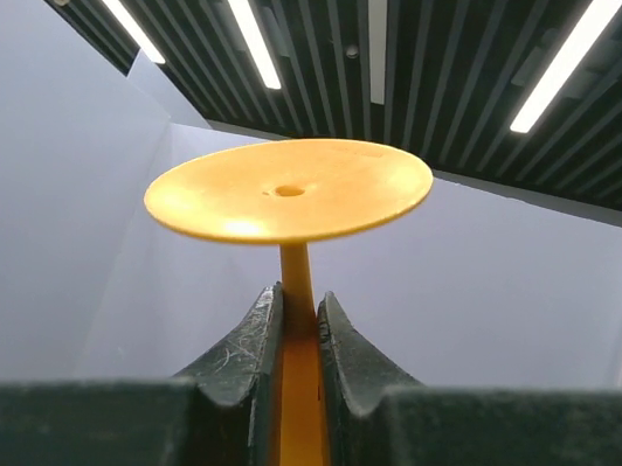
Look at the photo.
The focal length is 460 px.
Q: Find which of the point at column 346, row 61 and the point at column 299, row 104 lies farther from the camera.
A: The point at column 299, row 104.
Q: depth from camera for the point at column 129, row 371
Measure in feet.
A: 3.1 ft.
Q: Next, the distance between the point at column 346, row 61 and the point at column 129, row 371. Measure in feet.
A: 7.5 ft.
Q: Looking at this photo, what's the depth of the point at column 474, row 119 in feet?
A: 9.2 ft.
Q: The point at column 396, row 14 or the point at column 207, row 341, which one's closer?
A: The point at column 207, row 341.
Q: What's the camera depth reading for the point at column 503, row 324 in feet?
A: 2.7 ft.
